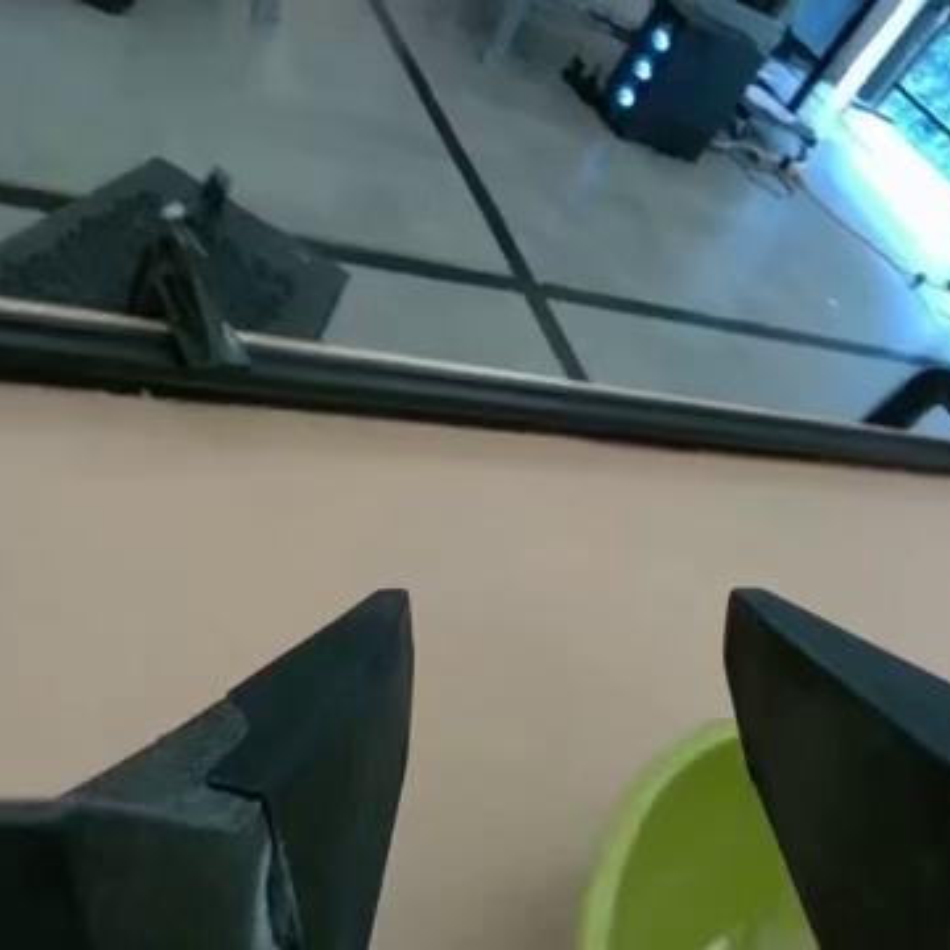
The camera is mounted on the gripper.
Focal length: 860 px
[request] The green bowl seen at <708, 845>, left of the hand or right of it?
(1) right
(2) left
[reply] (1) right
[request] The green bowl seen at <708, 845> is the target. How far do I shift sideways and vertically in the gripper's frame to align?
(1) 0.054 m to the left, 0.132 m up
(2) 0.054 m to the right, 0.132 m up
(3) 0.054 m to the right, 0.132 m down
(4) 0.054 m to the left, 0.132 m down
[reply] (3) 0.054 m to the right, 0.132 m down
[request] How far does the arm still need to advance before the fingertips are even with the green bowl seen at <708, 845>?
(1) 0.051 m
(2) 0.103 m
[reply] (2) 0.103 m
